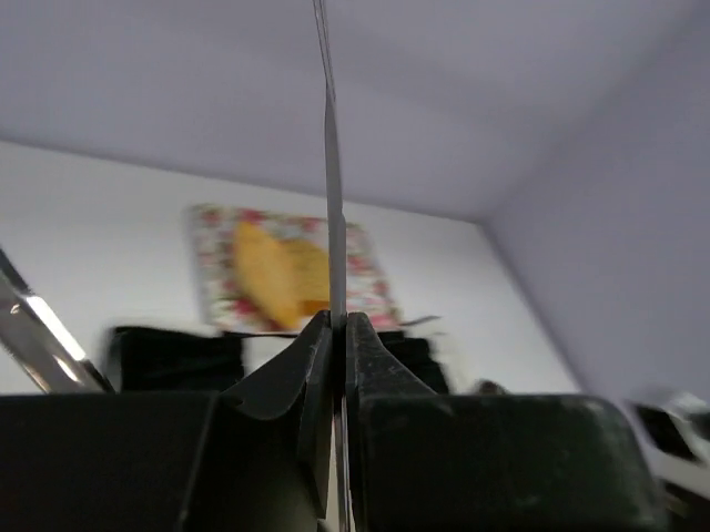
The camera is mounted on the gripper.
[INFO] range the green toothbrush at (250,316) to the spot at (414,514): not visible
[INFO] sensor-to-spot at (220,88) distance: 56.5 cm
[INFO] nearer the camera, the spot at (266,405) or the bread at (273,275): the spot at (266,405)
